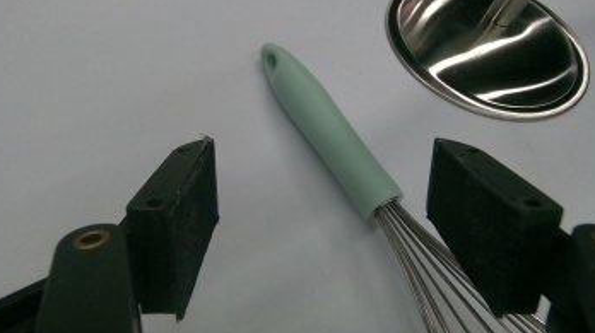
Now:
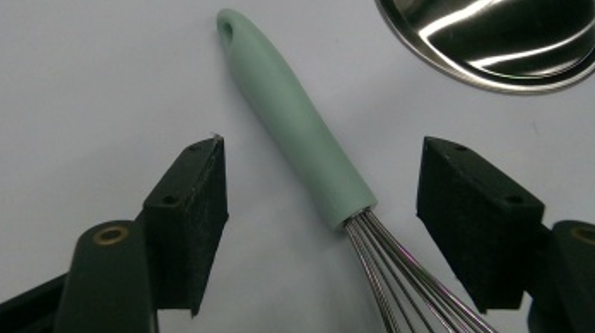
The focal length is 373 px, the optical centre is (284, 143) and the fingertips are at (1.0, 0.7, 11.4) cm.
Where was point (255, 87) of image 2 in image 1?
[295, 103]
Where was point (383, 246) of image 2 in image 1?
[409, 232]
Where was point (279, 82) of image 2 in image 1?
[316, 98]
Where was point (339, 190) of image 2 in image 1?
[369, 183]
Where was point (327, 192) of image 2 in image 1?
[359, 184]
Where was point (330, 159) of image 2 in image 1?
[361, 158]
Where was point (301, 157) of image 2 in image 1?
[335, 157]
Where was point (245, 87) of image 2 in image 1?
[286, 104]
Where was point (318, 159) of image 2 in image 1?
[351, 158]
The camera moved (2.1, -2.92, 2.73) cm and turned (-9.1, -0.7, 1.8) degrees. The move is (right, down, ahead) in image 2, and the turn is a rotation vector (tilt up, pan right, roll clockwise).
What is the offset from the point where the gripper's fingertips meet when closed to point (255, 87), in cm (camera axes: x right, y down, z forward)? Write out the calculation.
Match in image 1: (295, 103)
Lens distortion: small
Corrected for the turn = (295, 103) rotated by (9.1, 0.7, -1.8) degrees = (298, 41)
Shift in y = 41 - 87 = -46 px
Pixels from centre = 41 - 143 = -102 px
Depth = (focal length · move down - pixels from centre · move ahead) / shift = (373 · (-2.92) - (-102) · 2.73) / (-46) = (-1089.16 - (-278.46)) / (-46) = -810.7 / (-46) = 17.6 cm
Right of the camera = (x - centre x) · depth / focal length = (255 - 284) · 17.6 / 373 = -1.4 cm
Down from the camera = (y - centre y) · depth / focal length = (87 - 143) · 17.6 / 373 = -2.6 cm
From the fingertips = (right, down, depth) - fingertips = (-1.4, -2.6, 17.6) - (1.0, 0.7, 11.4) = (-2.4, -3.3, 6.2) cm
Between the fingers? no
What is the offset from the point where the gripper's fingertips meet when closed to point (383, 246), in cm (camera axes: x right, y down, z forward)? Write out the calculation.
Match in image 1: (409, 232)
Lens distortion: small
Corrected for the turn = (409, 232) rotated by (9.1, 0.7, -1.8) degrees = (413, 168)
Shift in y = 168 - 246 = -78 px
Pixels from centre = 168 - 143 = 25 px
Depth = (focal length · move down - pixels from centre · move ahead) / shift = (373 · (-2.92) - 25 · 2.73) / (-78) = (-1089.16 - 68.25) / (-78) = -1157.41 / (-78) = 14.8 cm
Right of the camera = (x - centre x) · depth / focal length = (383 - 284) · 14.8 / 373 = 3.9 cm
Down from the camera = (y - centre y) · depth / focal length = (246 - 143) · 14.8 / 373 = 4.1 cm
From the fingertips = (right, down, depth) - fingertips = (3.9, 4.1, 14.8) - (1.0, 0.7, 11.4) = (2.9, 3.4, 3.4) cm
Between the fingers? no
